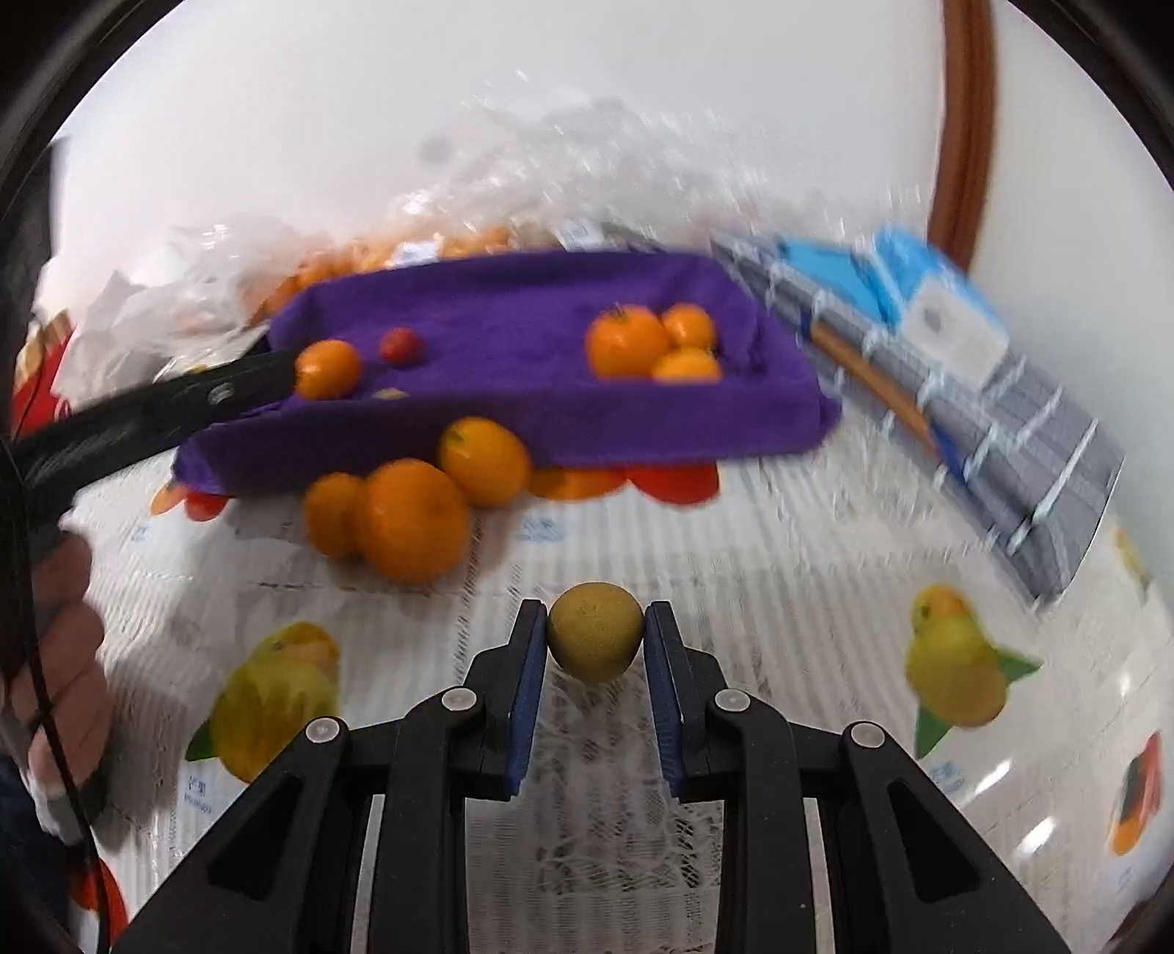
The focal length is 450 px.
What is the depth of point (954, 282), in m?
0.21
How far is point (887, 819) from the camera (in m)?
0.04
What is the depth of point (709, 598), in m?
0.15
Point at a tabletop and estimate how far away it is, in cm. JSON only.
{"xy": [771, 572], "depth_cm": 15.5}
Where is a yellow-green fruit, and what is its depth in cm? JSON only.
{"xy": [593, 641], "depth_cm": 10.8}
